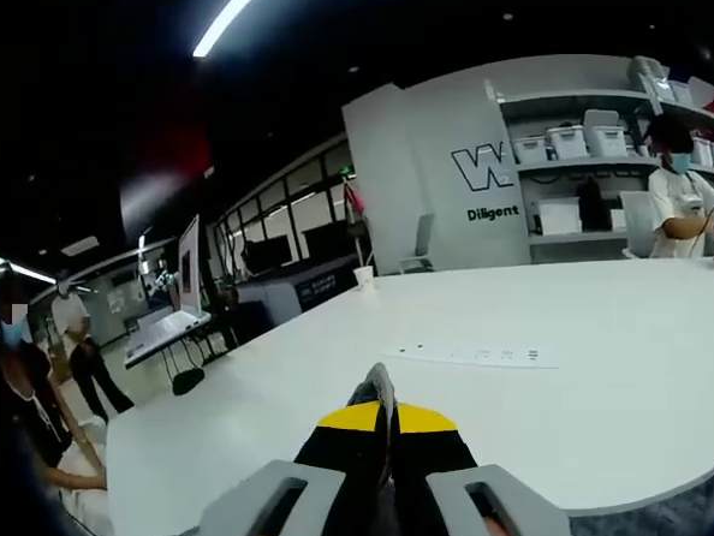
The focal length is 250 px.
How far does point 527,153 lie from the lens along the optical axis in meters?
1.509

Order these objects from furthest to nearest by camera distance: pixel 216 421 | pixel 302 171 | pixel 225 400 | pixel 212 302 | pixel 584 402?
pixel 302 171 > pixel 212 302 > pixel 225 400 > pixel 216 421 > pixel 584 402

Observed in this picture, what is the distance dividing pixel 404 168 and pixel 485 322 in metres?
2.318

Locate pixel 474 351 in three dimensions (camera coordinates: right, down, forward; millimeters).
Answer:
(188, 134, 363)

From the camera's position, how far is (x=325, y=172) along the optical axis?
3919 millimetres

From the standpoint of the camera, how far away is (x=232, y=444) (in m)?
0.258

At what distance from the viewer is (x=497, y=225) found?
2207mm

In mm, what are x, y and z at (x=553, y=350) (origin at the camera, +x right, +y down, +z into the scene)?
(295, 120, 284)

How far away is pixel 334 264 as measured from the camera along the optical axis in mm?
2642

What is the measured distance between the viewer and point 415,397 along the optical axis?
29.6cm

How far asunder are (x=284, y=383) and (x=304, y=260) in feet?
10.633

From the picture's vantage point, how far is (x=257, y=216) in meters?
5.177

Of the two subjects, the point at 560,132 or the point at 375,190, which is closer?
the point at 560,132

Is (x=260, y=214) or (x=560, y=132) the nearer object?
(x=560, y=132)

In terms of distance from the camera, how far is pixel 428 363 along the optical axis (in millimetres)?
370

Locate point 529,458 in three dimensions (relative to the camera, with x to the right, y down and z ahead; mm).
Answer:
(154, 173, 141)

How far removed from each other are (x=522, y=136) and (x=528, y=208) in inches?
28.17

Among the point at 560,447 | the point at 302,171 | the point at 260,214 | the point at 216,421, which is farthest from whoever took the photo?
the point at 260,214

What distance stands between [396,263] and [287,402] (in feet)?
8.133

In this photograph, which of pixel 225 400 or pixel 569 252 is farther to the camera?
pixel 569 252

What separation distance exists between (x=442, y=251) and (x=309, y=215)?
2.586 m

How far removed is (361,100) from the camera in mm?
2493

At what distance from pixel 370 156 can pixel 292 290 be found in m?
1.636
